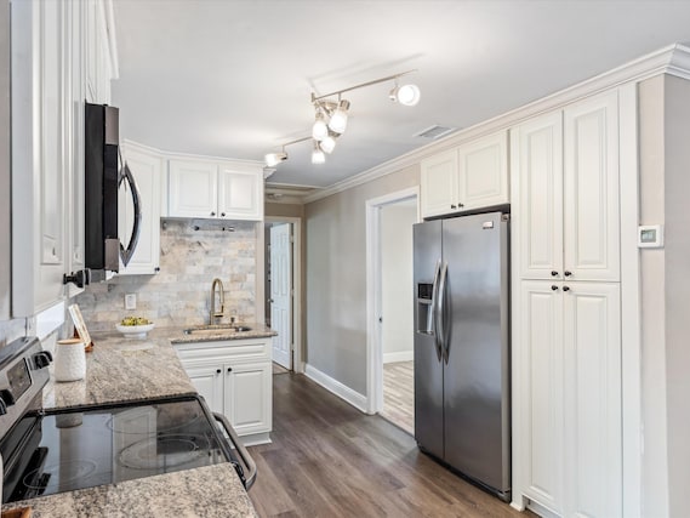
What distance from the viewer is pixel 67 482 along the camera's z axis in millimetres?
1044

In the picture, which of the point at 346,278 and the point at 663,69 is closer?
the point at 663,69

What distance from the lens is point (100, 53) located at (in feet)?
4.74

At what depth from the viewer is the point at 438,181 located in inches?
133

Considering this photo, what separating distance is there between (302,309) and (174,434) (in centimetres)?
465

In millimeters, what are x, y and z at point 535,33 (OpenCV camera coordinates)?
(749, -887, 1803)

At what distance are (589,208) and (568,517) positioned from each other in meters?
1.60

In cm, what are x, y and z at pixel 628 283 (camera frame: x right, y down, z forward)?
(131, 11, 211)

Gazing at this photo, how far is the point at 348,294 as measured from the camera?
16.0ft

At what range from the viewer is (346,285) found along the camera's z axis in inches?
195

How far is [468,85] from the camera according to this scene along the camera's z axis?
7.60ft

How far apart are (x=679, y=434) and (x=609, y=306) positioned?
628 mm

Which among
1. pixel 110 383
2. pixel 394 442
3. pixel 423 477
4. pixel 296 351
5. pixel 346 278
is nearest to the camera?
pixel 110 383

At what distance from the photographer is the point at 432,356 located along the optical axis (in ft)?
10.8

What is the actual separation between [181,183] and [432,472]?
2946 millimetres

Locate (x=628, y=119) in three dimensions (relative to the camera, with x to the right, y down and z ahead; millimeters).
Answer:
(1316, -647, 2116)

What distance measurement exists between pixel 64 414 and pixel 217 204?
8.69ft

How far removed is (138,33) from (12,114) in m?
1.54

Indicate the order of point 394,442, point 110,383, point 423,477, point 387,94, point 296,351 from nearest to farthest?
point 110,383
point 387,94
point 423,477
point 394,442
point 296,351

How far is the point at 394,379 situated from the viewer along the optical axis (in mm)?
5817

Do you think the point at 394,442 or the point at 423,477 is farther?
the point at 394,442

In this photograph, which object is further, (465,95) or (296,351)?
(296,351)

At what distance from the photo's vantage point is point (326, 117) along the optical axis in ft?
8.42
